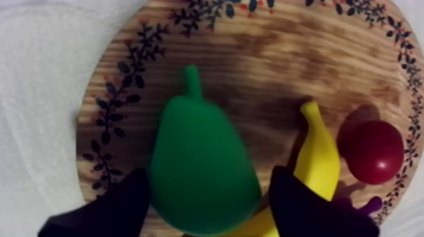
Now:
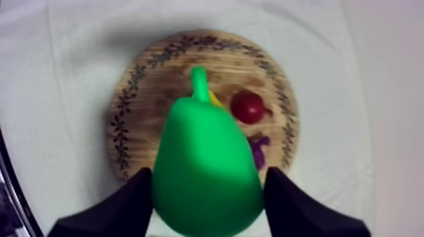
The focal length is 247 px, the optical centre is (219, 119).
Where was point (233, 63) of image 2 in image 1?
[365, 51]
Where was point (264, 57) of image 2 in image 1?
[412, 48]
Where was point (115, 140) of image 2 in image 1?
[96, 187]
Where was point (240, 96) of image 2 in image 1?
[369, 130]
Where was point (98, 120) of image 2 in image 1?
[61, 142]
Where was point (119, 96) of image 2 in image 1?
[99, 100]
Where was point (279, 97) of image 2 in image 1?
[411, 126]
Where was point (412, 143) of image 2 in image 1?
out of view
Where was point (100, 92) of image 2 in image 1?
[59, 85]
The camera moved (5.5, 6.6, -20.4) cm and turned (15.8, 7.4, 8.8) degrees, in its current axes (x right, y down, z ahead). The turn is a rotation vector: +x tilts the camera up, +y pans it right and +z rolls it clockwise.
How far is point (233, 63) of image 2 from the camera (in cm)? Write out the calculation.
Same point in image 1: (365, 51)
Lens distortion: too large to triangulate
Depth by eye ≈ 36.9 cm
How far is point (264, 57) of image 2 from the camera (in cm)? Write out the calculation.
Same point in image 1: (412, 48)
Lens distortion: too large to triangulate
Depth by eye ≈ 38.0 cm
